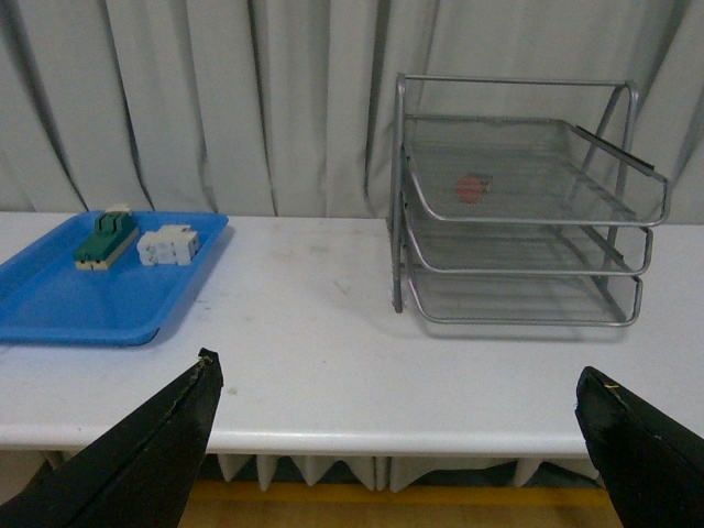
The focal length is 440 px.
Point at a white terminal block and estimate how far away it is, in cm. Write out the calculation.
Pixel: (166, 244)
Edge pixels: (138, 245), (199, 245)
Size in the image = 199 - 138 = 61 px
True size ≈ 8.4 cm
Depth = focal length · true size / size in the image = 440 · 8.4 / 61 = 60.6 cm
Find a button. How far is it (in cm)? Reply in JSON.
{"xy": [470, 189], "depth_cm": 66.7}
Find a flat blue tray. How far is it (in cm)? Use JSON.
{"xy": [67, 303], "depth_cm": 56.0}
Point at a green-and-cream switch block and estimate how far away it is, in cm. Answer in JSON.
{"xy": [105, 238], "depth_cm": 64.0}
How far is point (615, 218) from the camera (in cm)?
49.4
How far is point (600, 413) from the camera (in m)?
0.090
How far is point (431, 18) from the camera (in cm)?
59.8
